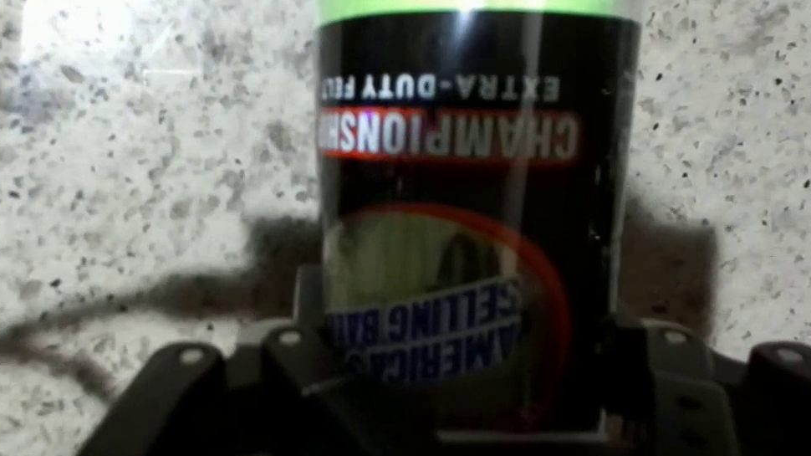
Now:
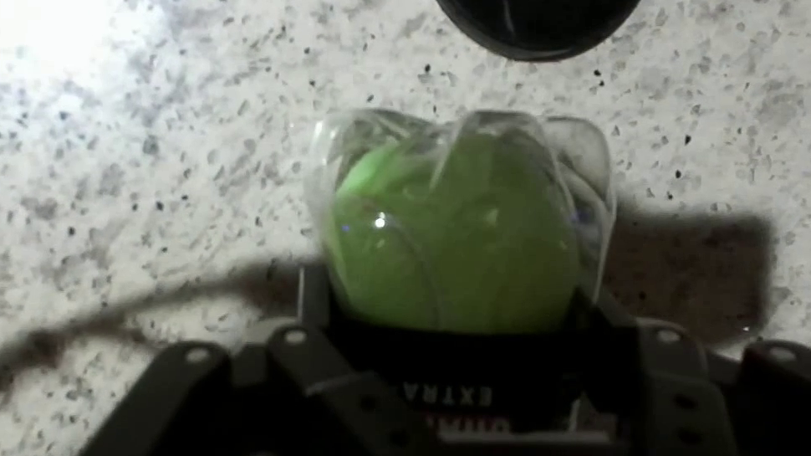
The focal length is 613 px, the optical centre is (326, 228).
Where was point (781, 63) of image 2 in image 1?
out of view
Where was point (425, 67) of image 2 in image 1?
out of view
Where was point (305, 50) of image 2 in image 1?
out of view
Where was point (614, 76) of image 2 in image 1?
out of view
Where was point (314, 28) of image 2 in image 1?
out of view
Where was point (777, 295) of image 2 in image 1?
out of view
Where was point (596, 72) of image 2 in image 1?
out of view
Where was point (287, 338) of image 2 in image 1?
on the gripper
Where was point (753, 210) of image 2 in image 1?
out of view
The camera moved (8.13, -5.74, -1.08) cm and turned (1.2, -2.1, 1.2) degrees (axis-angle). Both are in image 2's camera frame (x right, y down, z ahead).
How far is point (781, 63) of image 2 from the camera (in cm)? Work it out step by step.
In image 1: out of view, so can't triangulate
Depth by eye ≈ 21.2 cm
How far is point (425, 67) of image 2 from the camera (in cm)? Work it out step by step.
In image 1: out of view, so can't triangulate
Depth by eye ≈ 19.4 cm
